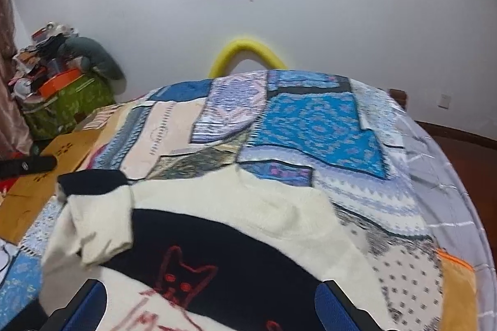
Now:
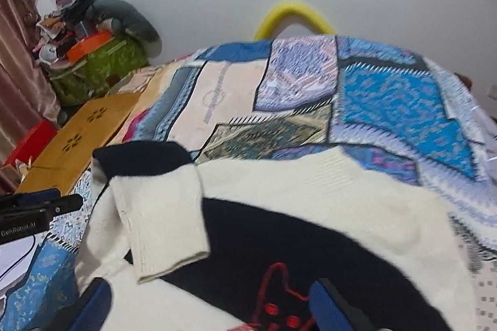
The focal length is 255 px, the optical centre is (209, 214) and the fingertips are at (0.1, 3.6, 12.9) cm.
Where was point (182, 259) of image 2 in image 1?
[114, 249]
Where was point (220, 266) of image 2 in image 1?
[139, 253]
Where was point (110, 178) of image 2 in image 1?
[68, 196]
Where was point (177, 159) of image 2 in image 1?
[117, 181]
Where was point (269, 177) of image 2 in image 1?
[180, 190]
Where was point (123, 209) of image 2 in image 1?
[77, 218]
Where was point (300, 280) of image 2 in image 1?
[192, 258]
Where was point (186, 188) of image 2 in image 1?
[121, 201]
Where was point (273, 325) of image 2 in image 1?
[171, 289]
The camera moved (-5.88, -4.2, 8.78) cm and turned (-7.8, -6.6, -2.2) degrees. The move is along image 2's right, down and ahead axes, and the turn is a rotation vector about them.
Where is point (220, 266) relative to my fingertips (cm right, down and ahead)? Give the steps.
Match in image 1: (139, 253)
Lens distortion: small
With the camera's turn undone = (139, 253) rotated by (7.8, 6.6, 2.2) degrees = (170, 215)
Disparity in y = 215 - 266 = -51 px
Pixels from centre = 215 - 214 = 1 px
Depth = (focal length * move down - pixels from centre * move ahead) / disparity = (255 * (-4.2) - 1 * 8.78) / (-51) = (-1071 - 8.78) / (-51) = -1079.78 / (-51) = 21.2 cm
Right of the camera = (x - centre x) * depth / focal length = (220 - 209) * 21.2 / 255 = 0.9 cm
Down from the camera = (y - centre y) * depth / focal length = (266 - 214) * 21.2 / 255 = 4.3 cm
Offset = (right, down, depth) - fingertips = (0.9, 4.3, 21.2) - (0.1, 3.6, 12.9) = (0.8, 0.7, 8.3) cm
Between the fingers? no
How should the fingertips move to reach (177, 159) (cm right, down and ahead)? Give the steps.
Match in image 1: (117, 181)
Lens distortion: too large to triangulate
Depth: about 29.5 cm
Right of the camera: about -3.8 cm
Down from the camera: about -6.5 cm
Offset = (right, down, depth) - fingertips = (-3.8, -6.5, 29.5) - (0.1, 3.6, 12.9) = (-3.9, -10.1, 16.6) cm
Between the fingers? no
